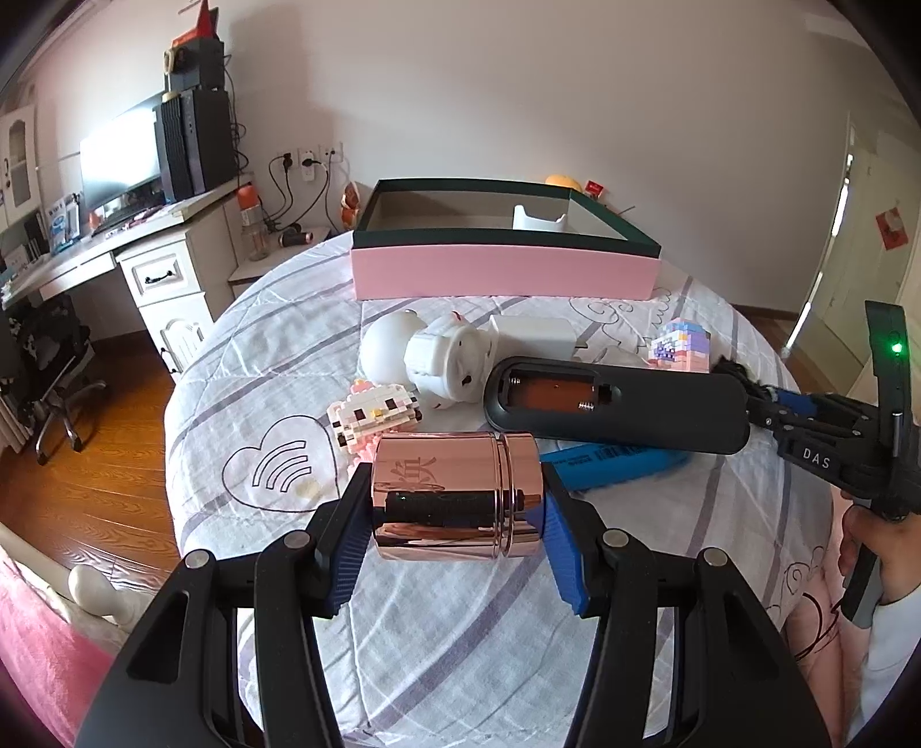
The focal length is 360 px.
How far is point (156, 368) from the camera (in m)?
1.24
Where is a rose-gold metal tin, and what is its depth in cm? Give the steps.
Position in the image: (452, 497)
Edges: (372, 496), (543, 495)
Span in pixels = sqrt((543 - 372)^2 + (496 - 495)^2) = 171 px
Real span ≈ 5.0 cm
Depth = focal length * real span / span in pixels = 360 * 5.0 / 171 = 10.5 cm
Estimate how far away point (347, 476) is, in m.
0.16
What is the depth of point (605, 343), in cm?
25.0
